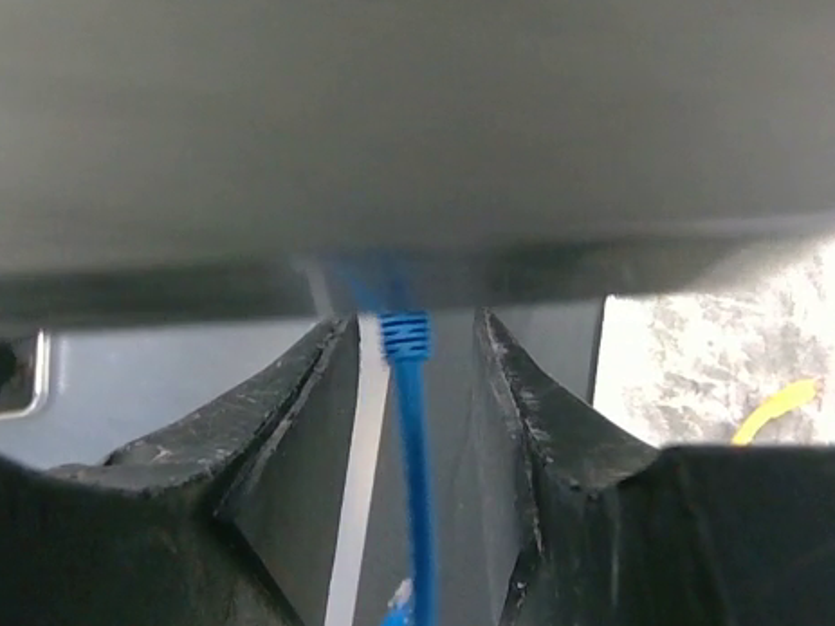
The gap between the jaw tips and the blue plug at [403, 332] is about 1.2 cm.
